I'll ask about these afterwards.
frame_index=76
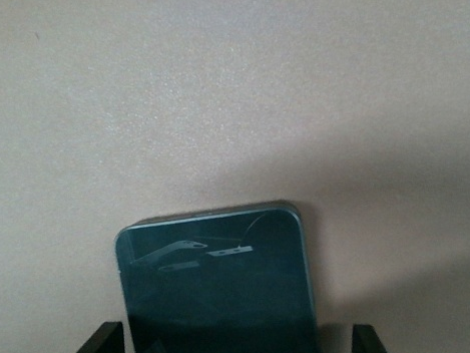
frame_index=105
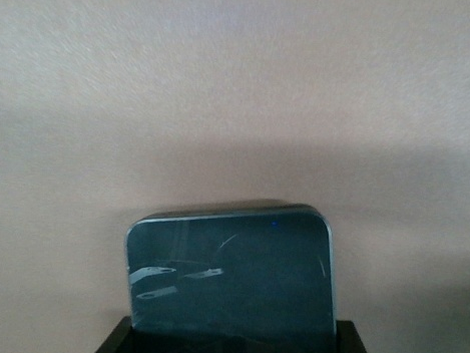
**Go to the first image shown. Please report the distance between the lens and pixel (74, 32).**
Approximately 16.9 centimeters.

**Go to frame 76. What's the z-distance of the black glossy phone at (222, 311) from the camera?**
Estimated at 15.0 centimeters.

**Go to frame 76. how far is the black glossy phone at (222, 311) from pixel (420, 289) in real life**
They're about 8.0 centimeters apart.

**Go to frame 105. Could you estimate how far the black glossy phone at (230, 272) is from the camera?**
Around 14.0 centimeters.

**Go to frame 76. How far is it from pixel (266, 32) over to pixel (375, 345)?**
12.2 centimeters or so.

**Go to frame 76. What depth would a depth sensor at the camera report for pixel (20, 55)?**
About 17.5 centimeters.

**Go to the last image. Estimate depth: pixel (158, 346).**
About 14.3 centimeters from the camera.

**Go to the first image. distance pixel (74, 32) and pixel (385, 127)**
It comes to 13.3 centimeters.

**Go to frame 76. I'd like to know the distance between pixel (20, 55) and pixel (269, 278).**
Straight line: 14.1 centimeters.

